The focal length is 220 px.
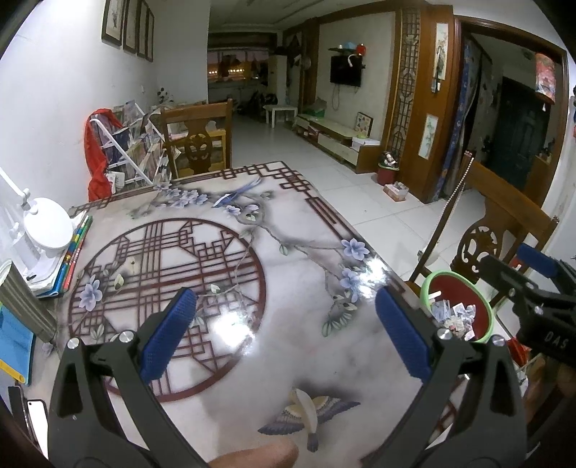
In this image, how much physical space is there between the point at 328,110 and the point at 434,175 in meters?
2.154

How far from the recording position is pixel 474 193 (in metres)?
2.532

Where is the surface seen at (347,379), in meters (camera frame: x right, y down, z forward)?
(0.084, 0.210, 0.241)

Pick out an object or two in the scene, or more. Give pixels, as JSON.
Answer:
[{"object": "phone", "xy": [36, 418]}, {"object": "chair", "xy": [501, 228]}, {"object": "white desk lamp", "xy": [47, 227]}]

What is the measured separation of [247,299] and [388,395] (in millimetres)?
268

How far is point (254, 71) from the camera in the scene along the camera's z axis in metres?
4.519

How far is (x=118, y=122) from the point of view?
2.892ft

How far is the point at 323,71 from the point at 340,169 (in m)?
2.052

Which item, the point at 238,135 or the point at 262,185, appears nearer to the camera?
the point at 262,185

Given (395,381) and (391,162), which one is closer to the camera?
(395,381)

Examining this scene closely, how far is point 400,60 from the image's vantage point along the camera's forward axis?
172.1 cm

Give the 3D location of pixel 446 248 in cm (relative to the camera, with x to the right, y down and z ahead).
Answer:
(138.4, 20.0, 154.5)

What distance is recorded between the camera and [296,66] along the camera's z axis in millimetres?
3794

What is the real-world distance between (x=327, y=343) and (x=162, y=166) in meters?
1.534

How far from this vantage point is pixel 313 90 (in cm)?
353.9

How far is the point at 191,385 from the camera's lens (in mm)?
221

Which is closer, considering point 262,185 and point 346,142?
point 262,185

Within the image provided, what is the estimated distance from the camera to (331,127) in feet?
9.702
